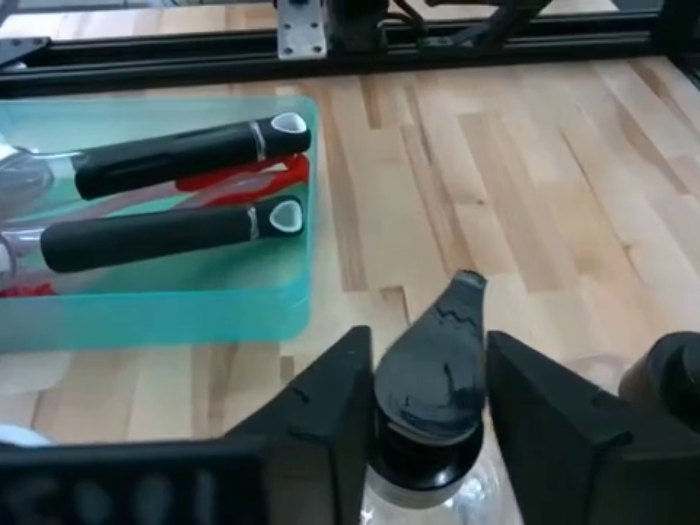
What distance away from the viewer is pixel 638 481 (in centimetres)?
4.9

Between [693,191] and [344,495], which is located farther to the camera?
[693,191]

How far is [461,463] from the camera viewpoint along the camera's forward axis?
9.2 cm

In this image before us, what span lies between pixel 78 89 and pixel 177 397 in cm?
37.0

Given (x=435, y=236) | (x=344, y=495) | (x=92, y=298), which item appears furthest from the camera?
(x=435, y=236)

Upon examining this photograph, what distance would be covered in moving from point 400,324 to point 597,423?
264 mm

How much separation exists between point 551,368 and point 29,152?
34.8cm

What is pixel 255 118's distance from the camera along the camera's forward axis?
1.201 feet

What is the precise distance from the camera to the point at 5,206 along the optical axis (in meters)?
0.30

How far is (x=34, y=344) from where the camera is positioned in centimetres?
31.3

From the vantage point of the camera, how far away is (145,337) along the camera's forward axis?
30.9cm

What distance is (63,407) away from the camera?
299 mm

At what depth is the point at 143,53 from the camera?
0.53m

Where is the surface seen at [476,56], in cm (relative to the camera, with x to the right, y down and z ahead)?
(13.9, -22.6, 50.8)

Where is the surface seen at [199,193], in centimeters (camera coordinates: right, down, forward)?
(-11.2, -5.2, 36.5)

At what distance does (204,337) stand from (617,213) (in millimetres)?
335

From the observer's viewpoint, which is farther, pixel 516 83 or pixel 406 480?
pixel 516 83

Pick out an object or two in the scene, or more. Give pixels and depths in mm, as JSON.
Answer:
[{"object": "tray", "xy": [140, 315], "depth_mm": 285}, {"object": "bottle", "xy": [423, 436], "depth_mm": 83}]
